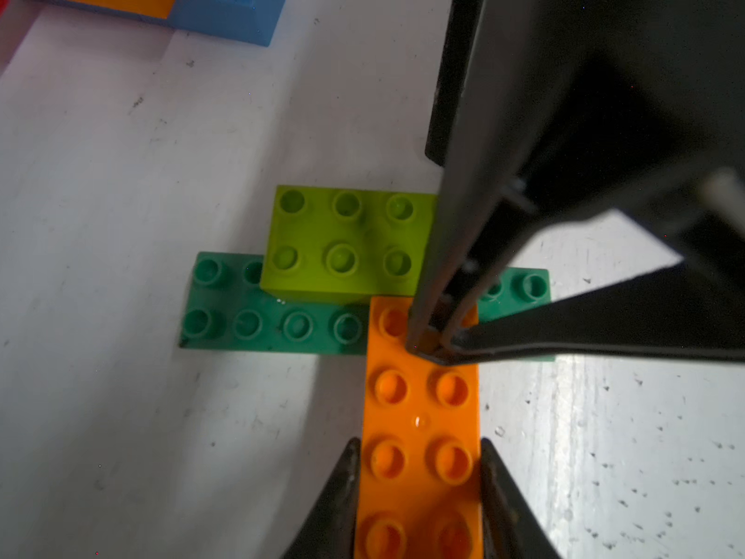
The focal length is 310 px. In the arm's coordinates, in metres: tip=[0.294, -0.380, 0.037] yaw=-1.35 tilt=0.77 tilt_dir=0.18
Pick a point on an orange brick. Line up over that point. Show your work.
Orange brick: at (420, 388)
Spot straight below the gripper: (419, 450)
Error right in the picture ≈ 0.000 m
Error up in the picture ≈ 0.017 m
Picture right, in the arm's axes = (cos(yaw), sin(yaw)) = (cos(-1.35), sin(-1.35)) = (0.219, -0.976)
Picture up, in the arm's axes = (-sin(yaw), cos(yaw)) = (0.976, 0.219)
Move = error right × picture right + error up × picture up = 0.000 × (0.219, -0.976) + 0.017 × (0.976, 0.219) = (0.017, 0.004) m
Goal = tip + move = (0.294, -0.380) + (0.017, 0.004) = (0.311, -0.376) m
Distance to move = √(0.017² + 0.004²) = 0.017 m
Already lined up (within 0.02 m)? 0.017 < 0.02, so yes
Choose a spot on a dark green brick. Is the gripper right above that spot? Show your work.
Dark green brick: at (274, 328)
Spot straight below the gripper: (419, 450)
Error right in the picture ≈ -0.050 m
Error up in the picture ≈ 0.035 m
Picture right, in the arm's axes = (cos(yaw), sin(yaw)) = (cos(-1.35), sin(-1.35)) = (0.219, -0.976)
Picture up, in the arm's axes = (-sin(yaw), cos(yaw)) = (0.976, 0.219)
Move = error right × picture right + error up × picture up = -0.050 × (0.219, -0.976) + 0.035 × (0.976, 0.219) = (0.023, 0.056) m
Goal = tip + move = (0.294, -0.380) + (0.023, 0.056) = (0.317, -0.324) m
Distance to move = √(0.023² + 0.056²) = 0.061 m
Lined up (within 0.02 m)? 0.061 ≥ 0.02, so no
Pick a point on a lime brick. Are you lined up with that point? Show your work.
Lime brick: at (341, 236)
Spot straight below the gripper: (419, 450)
Error right in the picture ≈ -0.025 m
Error up in the picture ≈ 0.059 m
Picture right, in the arm's axes = (cos(yaw), sin(yaw)) = (cos(-1.35), sin(-1.35)) = (0.219, -0.976)
Picture up, in the arm's axes = (-sin(yaw), cos(yaw)) = (0.976, 0.219)
Move = error right × picture right + error up × picture up = -0.025 × (0.219, -0.976) + 0.059 × (0.976, 0.219) = (0.052, 0.037) m
Goal = tip + move = (0.294, -0.380) + (0.052, 0.037) = (0.346, -0.343) m
Distance to move = √(0.052² + 0.037²) = 0.064 m
Lined up (within 0.02 m)? 0.064 ≥ 0.02, so no
